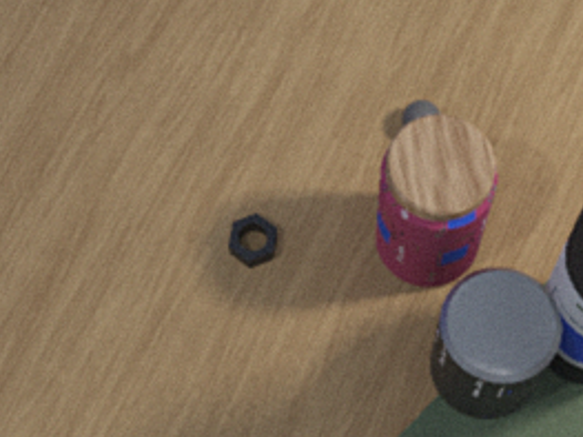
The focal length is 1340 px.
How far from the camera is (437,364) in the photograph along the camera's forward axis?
34.64 inches

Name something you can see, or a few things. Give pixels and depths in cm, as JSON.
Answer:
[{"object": "can", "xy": [493, 342], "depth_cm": 82.4}]

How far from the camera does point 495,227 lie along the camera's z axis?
0.97 metres

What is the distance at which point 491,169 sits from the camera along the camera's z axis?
32.70 inches

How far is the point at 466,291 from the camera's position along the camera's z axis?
83.6 cm

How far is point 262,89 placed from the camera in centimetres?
101.3
